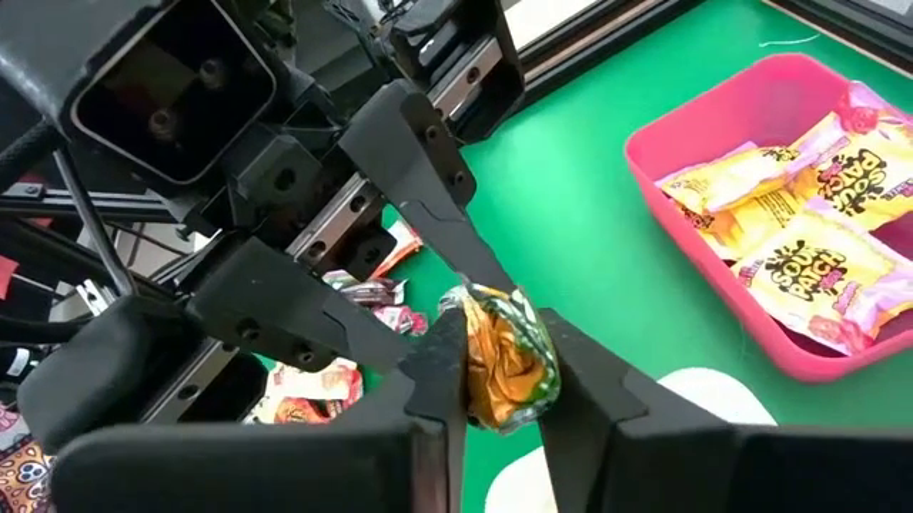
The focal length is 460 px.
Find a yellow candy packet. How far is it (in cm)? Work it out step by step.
Position in the image: (829, 280)
Opposite edges: (792, 329), (864, 229)
Span in the image = sqrt((864 - 792)^2 + (329 - 229)^2) = 123 px
Actual span: about 7.5 cm
Distance from the camera = focal length * actual span / span in the image = 460 * 7.5 / 123 = 28.0 cm
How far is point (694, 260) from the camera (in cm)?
31.3
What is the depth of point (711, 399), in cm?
22.3
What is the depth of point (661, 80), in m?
0.427
